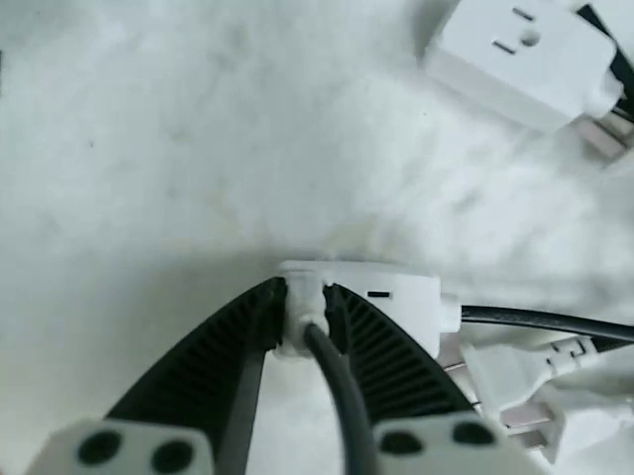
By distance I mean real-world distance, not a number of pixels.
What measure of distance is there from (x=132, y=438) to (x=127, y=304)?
0.091m

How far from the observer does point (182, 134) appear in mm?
158

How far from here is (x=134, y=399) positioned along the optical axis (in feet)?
0.278

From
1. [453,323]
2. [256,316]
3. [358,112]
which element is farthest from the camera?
[358,112]

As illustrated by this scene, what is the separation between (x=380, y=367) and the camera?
0.314 feet

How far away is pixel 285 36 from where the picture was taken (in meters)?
0.159

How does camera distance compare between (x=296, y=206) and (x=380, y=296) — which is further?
(x=296, y=206)

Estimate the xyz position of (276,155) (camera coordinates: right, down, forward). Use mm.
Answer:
(-12, -26, 157)

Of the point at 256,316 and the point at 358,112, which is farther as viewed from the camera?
the point at 358,112

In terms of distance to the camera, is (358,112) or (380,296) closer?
(380,296)

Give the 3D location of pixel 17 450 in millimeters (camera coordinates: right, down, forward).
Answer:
(-103, 77, 157)

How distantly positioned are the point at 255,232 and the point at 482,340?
0.085m

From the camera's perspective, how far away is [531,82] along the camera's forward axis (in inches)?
5.03

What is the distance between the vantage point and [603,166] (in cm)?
14.9

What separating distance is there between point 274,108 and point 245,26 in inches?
1.23

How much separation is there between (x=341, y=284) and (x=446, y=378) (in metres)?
0.050

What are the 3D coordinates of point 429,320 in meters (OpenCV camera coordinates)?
(0.035, 0.026, 0.132)

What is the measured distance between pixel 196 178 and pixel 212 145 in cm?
1.3

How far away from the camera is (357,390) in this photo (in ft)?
0.287

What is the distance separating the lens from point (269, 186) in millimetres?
156

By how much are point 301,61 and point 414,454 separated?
130 mm

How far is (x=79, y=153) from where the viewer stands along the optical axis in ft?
0.522

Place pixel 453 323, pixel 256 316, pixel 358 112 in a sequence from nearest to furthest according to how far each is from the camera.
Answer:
pixel 256 316 → pixel 453 323 → pixel 358 112
